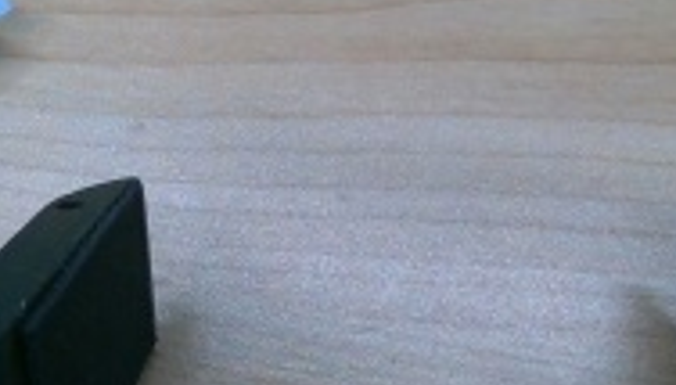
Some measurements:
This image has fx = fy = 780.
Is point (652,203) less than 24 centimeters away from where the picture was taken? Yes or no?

Yes

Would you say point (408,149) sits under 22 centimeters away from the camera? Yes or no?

Yes

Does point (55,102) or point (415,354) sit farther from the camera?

Point (55,102), by depth.

